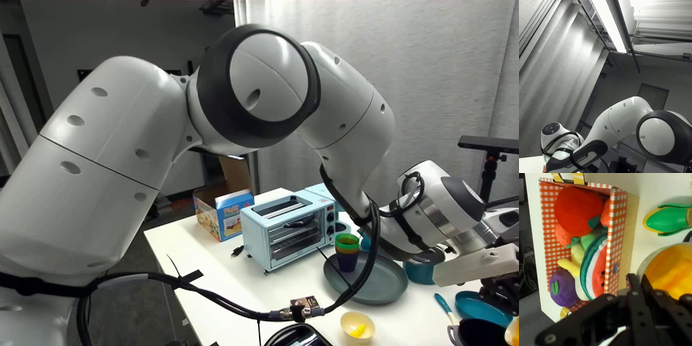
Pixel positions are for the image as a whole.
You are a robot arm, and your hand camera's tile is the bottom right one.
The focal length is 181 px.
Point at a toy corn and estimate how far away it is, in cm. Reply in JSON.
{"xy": [668, 219], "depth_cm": 25.9}
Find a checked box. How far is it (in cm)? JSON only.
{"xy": [617, 237], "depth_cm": 28.5}
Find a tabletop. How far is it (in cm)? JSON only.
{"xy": [660, 190], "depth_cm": 29.0}
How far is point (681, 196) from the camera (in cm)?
27.2
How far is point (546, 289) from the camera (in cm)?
72.6
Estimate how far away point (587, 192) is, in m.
0.292
